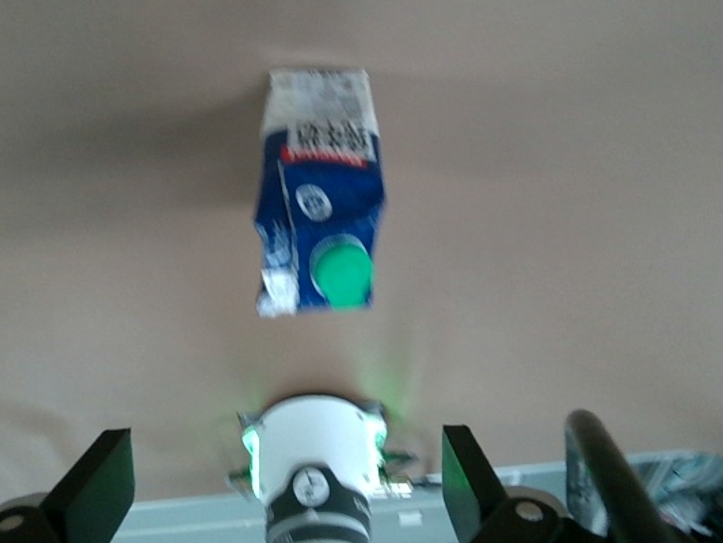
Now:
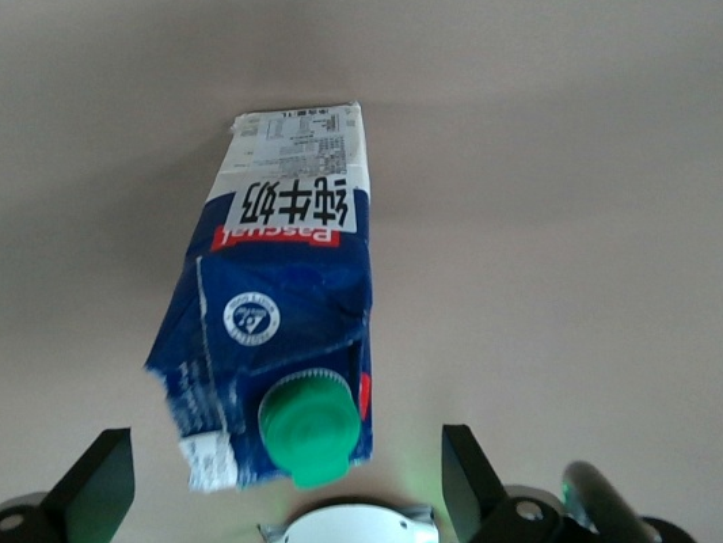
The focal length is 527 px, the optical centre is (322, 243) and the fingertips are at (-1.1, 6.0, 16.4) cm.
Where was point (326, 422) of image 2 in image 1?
[355, 268]
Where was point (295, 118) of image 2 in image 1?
[319, 79]
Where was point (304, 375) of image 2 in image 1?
[344, 240]
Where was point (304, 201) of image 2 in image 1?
[339, 138]
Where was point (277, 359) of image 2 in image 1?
[330, 228]
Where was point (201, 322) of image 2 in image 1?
[285, 202]
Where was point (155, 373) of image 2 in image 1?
[259, 228]
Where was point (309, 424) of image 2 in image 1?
[345, 268]
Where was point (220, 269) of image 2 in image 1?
[294, 172]
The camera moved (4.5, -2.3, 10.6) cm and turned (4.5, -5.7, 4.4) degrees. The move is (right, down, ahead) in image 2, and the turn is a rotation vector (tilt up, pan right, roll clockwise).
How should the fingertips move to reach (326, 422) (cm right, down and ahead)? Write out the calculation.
Same point in image 1: (355, 268)
Lens distortion: small
Corrected for the turn = (355, 268) rotated by (-4.5, 5.7, -4.4) degrees = (412, 306)
Shift in y = 306 − 422 = -116 px
Pixels from centre = 306 − 243 = 63 px
Depth = (focal length × move down − pixels from centre × move ahead) ÷ shift = (527 × (-2.3) − 63 × 10.6) ÷ (-116) = (-1212.1 − 667.8) ÷ (-116) = -1879.9 ÷ (-116) = 16.2 cm
Right of the camera = (x − centre x) × depth ÷ focal length = (326 − 322) × 16.2 ÷ 527 = 0.1 cm
Down from the camera = (y − centre y) × depth ÷ focal length = (422 − 243) × 16.2 ÷ 527 = 5.5 cm
Offset = (right, down, depth) − fingertips = (0.1, 5.5, 16.2) − (-1.1, 6.0, 16.4) = (1.2, -0.5, -0.2) cm
Between the fingers? yes
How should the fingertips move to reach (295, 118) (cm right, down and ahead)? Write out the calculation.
Same point in image 1: (319, 79)
Lens distortion: small
Corrected for the turn = (319, 79) rotated by (-4.5, 5.7, -4.4) degrees = (360, 122)
Shift in x = 360 − 295 = 65 px
Pixels from centre = 360 − 322 = 38 px
Depth = (focal length × move right − pixels from centre × move ahead) ÷ shift = (527 × 4.5 − 38 × 10.6) ÷ 65 = (2371.5 − 402.8) ÷ 65 = 1968.7 ÷ 65 = 30.3 cm
Right of the camera = (x − centre x) × depth ÷ focal length = (295 − 322) × 30.3 ÷ 527 = -1.6 cm
Down from the camera = (y − centre y) × depth ÷ focal length = (118 − 243) × 30.3 ÷ 527 = -7.2 cm
Offset = (right, down, depth) − fingertips = (-1.6, -7.2, 30.3) − (-1.1, 6.0, 16.4) = (-0.5, -13.2, 13.9) cm
Between the fingers? no
